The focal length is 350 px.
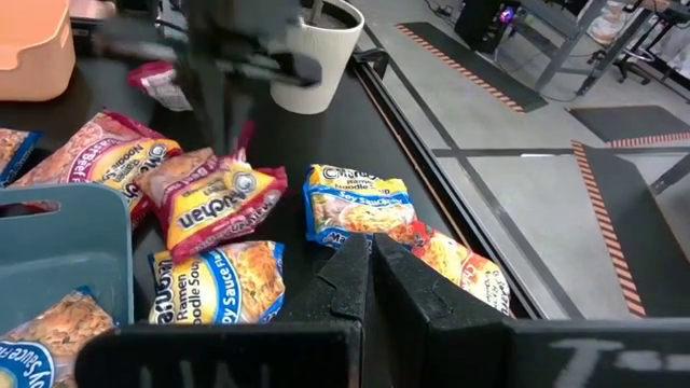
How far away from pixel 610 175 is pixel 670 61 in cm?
250.2

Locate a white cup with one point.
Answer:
(315, 54)

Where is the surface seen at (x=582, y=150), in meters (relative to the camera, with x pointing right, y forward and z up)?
(1.689, 2.449, 0.295)

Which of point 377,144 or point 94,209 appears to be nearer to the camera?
point 94,209

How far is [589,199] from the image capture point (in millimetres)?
2053

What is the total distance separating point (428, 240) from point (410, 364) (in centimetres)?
29.3

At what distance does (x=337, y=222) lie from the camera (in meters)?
0.360

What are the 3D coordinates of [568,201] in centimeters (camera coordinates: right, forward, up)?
(130.1, 200.7, -4.9)

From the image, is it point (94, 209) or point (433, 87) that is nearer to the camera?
point (94, 209)

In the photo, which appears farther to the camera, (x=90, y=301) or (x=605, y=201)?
(x=605, y=201)

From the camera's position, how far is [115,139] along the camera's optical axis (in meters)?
0.356

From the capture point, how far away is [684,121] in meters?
3.278

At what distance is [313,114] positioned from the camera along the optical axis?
53.9cm

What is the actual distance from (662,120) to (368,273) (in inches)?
169.69

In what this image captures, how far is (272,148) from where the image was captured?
0.466 m

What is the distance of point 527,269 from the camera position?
1.572 m

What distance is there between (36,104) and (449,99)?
2467mm

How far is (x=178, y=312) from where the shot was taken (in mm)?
262
